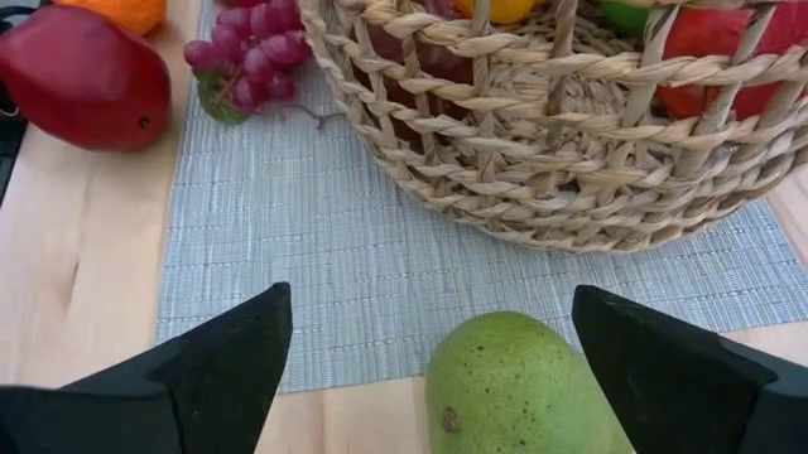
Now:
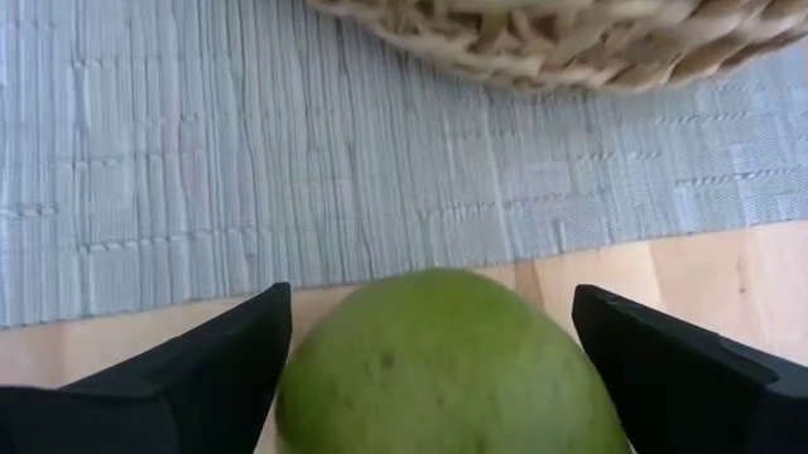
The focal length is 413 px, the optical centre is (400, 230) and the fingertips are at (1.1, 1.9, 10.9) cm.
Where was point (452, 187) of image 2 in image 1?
[531, 309]
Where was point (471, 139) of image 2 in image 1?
[540, 279]
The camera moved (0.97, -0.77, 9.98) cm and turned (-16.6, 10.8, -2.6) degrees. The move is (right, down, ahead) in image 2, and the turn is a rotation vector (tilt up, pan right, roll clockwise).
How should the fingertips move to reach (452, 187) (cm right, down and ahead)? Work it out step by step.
Same point in image 1: (531, 309)
Lens distortion: small
Without the rotation = (531, 309) rotated by (16.6, -10.8, 2.6) degrees = (447, 191)
Parallax in x = 447 - 452 = -5 px, too small to triangulate
Depth ≈ 13.3 cm
Right of the camera = (x - centre x) * depth / focal length = (452 - 400) * 13.3 / 413 = 1.7 cm
Down from the camera = (y - centre y) * depth / focal length = (187 - 230) * 13.3 / 413 = -1.4 cm
Offset = (right, down, depth) - fingertips = (1.7, -1.4, 13.3) - (1.1, 1.9, 10.9) = (0.6, -3.3, 2.4) cm
If I closed now, would that point be between the fingertips? no
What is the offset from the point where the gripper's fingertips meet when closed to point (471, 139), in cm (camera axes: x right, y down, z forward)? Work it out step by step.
Same point in image 1: (540, 279)
Lens distortion: small
Without the rotation = (540, 279) rotated by (16.6, -10.8, 2.6) degrees = (458, 163)
Parallax in y = 163 - 139 = 24 px
Pixels from centre = 163 - 230 = -67 px
Depth = (focal length * move down - pixels from centre * move ahead) / parallax = (413 * (-0.77) - (-67) * 9.98) / 24 = (-318.01 - (-668.66)) / 24 = 350.65 / 24 = 14.6 cm
Right of the camera = (x - centre x) * depth / focal length = (471 - 400) * 14.6 / 413 = 2.5 cm
Down from the camera = (y - centre y) * depth / focal length = (139 - 230) * 14.6 / 413 = -3.2 cm
Offset = (right, down, depth) - fingertips = (2.5, -3.2, 14.6) - (1.1, 1.9, 10.9) = (1.4, -5.1, 3.7) cm
If I closed now, would that point be between the fingertips? no
